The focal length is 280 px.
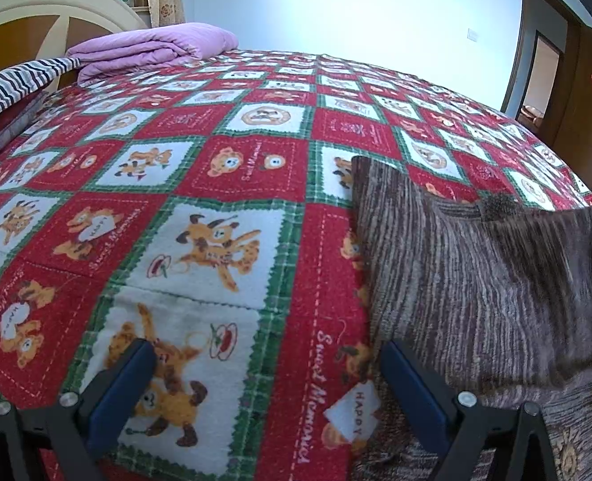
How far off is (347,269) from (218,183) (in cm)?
11.1

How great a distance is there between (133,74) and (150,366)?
778mm

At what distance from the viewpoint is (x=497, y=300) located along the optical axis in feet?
0.419

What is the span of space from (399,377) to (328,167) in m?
0.170

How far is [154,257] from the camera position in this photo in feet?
0.440

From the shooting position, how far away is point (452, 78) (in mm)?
1447

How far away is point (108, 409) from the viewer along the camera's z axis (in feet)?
0.178

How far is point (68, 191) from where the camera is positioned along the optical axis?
0.174m

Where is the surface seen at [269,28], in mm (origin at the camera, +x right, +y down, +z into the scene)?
(-119, -1321, 1312)

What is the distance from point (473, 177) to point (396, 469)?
0.314 metres

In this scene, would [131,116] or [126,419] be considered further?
[131,116]

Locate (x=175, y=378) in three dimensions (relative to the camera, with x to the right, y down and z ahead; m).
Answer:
(-0.047, 0.055, 0.090)

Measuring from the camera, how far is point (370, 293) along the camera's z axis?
0.425 ft

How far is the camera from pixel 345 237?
6.34 inches

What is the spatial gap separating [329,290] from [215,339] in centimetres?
5.9

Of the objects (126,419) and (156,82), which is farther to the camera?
(156,82)

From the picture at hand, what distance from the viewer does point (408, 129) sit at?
34.0 centimetres

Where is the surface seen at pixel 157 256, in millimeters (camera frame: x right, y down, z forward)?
(-75, 8, 135)

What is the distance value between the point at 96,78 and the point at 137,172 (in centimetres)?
78.7

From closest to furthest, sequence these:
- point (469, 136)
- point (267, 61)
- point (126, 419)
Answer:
1. point (126, 419)
2. point (469, 136)
3. point (267, 61)

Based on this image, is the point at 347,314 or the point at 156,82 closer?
the point at 347,314

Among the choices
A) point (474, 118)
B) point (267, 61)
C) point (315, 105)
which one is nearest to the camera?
point (315, 105)

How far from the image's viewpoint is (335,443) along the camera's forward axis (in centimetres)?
8.1
